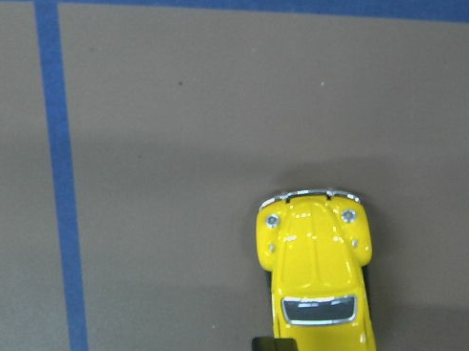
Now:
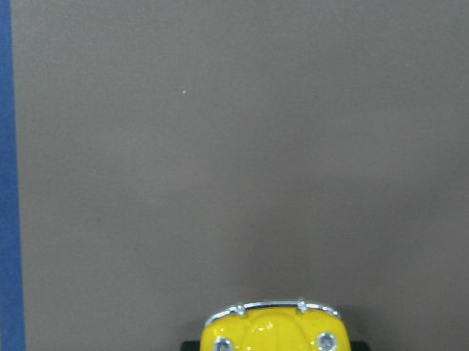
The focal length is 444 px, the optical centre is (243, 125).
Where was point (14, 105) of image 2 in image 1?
[83, 314]
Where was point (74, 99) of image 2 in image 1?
[128, 317]
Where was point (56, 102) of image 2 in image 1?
[115, 317]
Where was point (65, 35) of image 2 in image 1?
[121, 274]
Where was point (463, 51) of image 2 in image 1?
[446, 326]
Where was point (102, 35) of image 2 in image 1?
[151, 278]
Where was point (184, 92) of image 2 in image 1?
[213, 323]
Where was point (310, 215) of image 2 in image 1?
out of view
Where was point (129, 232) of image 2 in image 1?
out of view
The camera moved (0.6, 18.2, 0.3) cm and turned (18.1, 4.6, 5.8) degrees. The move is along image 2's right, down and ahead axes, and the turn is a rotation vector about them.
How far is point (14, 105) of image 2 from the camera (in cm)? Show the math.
Same point in image 1: (83, 314)
Lens distortion: small
With the camera's turn undone = (83, 314) rotated by (-18.1, -4.6, -5.8) degrees = (32, 549)
Shift in y = 549 − 105 = 444 px
Pixels from centre = 549 − 125 = 424 px
Depth = (focal length × move down − pixels from centre × move ahead) ÷ shift = (444 × 18.2 − 424 × 0.3) ÷ 444 = (8080.8 − 127.2) ÷ 444 = 7953.6 ÷ 444 = 17.9 cm
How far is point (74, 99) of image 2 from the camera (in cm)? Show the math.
Same point in image 1: (128, 317)
Lens distortion: small
With the camera's turn undone = (128, 317) rotated by (-18.1, -4.6, -5.8) degrees = (91, 543)
Shift in y = 543 − 99 = 444 px
Pixels from centre = 543 − 125 = 418 px
Depth = (focal length × move down − pixels from centre × move ahead) ÷ shift = (444 × 18.2 − 418 × 0.3) ÷ 444 = (8080.8 − 125.4) ÷ 444 = 7955.4 ÷ 444 = 17.9 cm
